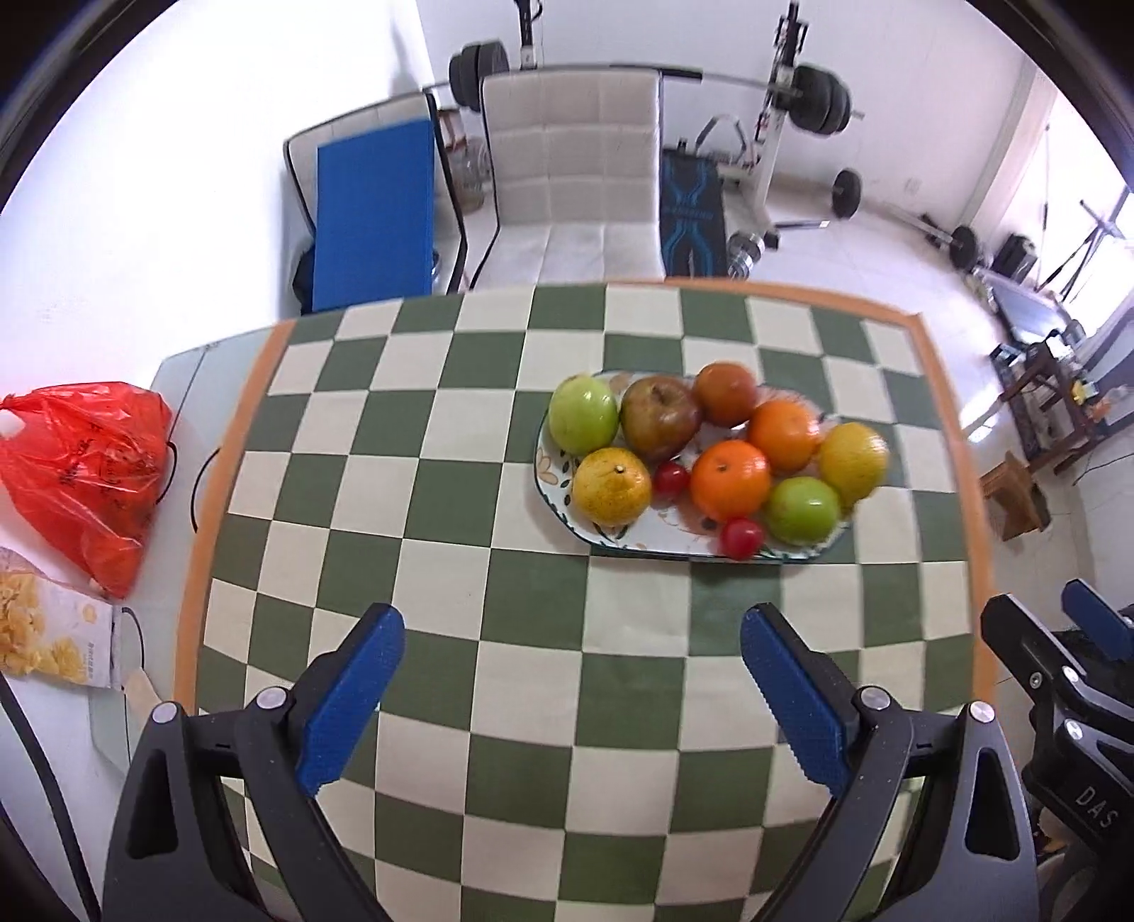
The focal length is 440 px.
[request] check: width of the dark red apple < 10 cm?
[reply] Yes.
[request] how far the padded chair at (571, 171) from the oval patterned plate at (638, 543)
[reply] 92.2 cm.
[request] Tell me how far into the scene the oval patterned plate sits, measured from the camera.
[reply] 31.6 cm.
